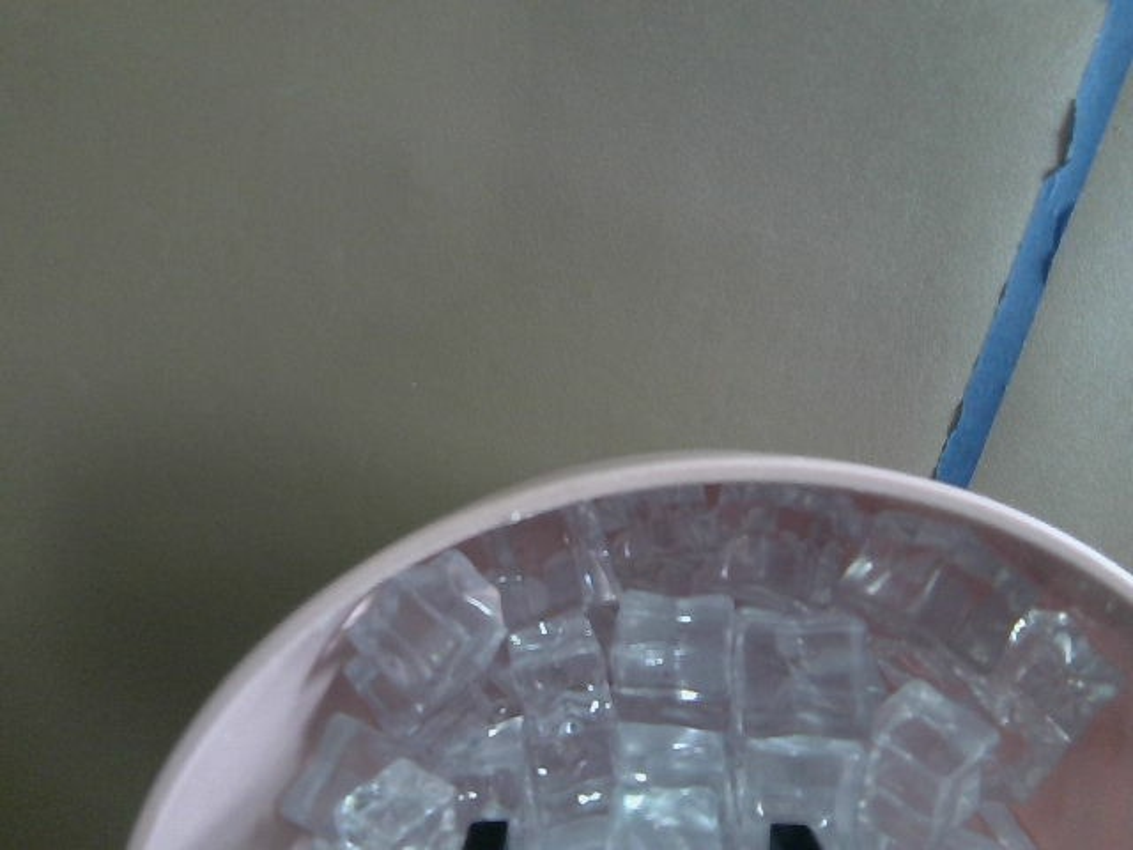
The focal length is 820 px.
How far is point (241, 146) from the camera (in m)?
0.20
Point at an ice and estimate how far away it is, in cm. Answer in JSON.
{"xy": [670, 647], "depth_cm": 16.6}
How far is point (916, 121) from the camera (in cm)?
20.1
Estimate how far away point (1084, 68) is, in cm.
19.9
